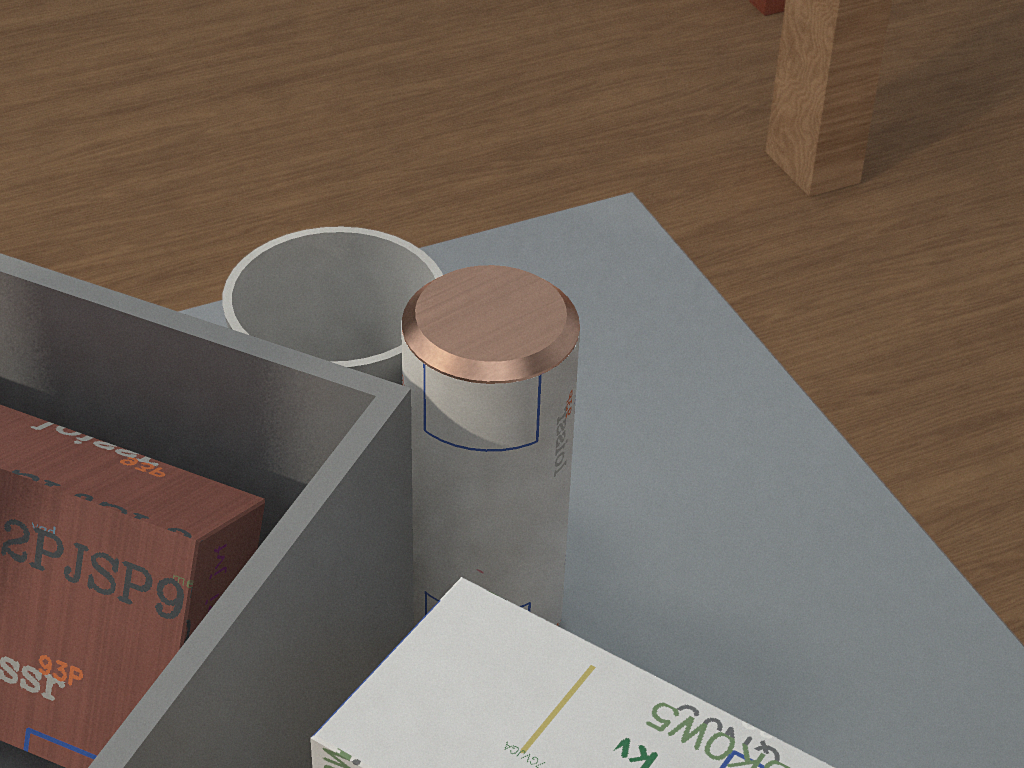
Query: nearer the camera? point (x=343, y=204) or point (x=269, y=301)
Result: point (x=269, y=301)
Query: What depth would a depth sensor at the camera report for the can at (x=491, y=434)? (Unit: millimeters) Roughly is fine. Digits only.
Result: 574
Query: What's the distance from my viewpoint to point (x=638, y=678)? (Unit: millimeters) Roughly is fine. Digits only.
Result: 448
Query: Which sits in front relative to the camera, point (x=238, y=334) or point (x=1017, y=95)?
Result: point (x=238, y=334)
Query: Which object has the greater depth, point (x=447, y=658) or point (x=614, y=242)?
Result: point (x=614, y=242)
